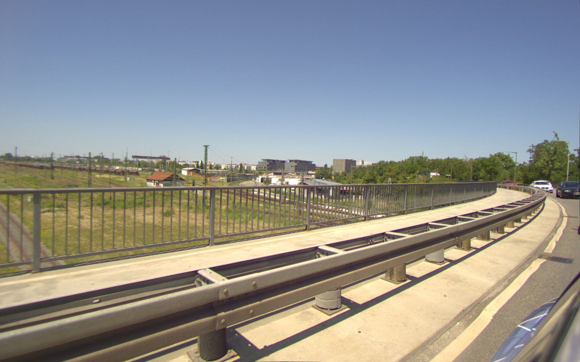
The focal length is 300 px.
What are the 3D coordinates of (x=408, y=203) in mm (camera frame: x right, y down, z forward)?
(4086, 829, 10001)

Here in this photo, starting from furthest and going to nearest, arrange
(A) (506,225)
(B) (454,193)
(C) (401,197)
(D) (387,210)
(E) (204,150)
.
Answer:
(E) (204,150) → (B) (454,193) → (C) (401,197) → (D) (387,210) → (A) (506,225)

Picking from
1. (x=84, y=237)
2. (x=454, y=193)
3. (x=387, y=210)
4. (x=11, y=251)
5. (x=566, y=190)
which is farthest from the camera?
(x=84, y=237)

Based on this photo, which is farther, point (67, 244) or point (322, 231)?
point (322, 231)

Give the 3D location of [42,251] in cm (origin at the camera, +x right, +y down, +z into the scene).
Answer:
(-2691, 784, 3306)

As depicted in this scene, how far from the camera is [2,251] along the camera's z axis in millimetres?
32091

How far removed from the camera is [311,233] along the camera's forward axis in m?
46.1

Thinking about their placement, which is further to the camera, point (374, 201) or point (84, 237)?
point (84, 237)

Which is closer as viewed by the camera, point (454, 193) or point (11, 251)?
point (454, 193)

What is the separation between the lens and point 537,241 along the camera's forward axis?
6.75 meters

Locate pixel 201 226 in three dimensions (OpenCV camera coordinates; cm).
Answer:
(-1365, 760, 4810)

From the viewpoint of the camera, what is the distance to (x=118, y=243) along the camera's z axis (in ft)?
117

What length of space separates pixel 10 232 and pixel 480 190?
182 ft

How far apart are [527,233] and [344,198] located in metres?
4.70

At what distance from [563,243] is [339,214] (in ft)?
16.3

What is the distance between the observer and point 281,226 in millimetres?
49518

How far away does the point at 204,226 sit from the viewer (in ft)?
159

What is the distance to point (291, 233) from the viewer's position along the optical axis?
45.3 meters

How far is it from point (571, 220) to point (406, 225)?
25.3ft

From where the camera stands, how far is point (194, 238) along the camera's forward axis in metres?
40.1

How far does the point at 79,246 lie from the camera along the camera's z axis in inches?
1354

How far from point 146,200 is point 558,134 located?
299 ft

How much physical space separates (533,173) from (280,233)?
60.7m
